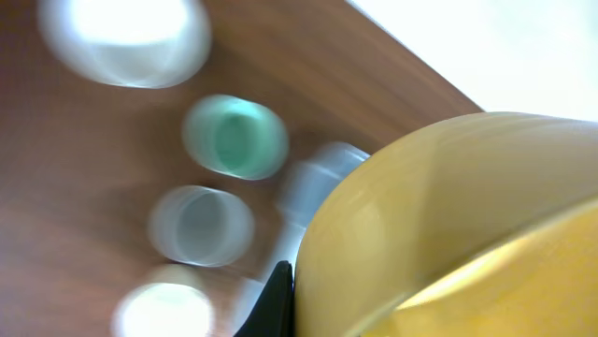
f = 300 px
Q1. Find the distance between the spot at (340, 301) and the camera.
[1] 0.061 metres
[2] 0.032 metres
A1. [1]

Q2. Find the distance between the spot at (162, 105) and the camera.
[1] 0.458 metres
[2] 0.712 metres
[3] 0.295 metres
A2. [3]

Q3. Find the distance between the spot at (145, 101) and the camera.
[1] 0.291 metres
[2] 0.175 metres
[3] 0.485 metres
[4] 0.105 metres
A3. [1]

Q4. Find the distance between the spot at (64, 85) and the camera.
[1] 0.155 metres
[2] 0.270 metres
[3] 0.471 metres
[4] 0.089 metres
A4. [2]

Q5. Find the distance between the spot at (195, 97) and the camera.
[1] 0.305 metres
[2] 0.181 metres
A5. [1]

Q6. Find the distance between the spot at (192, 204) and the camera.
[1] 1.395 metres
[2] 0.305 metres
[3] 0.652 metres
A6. [2]

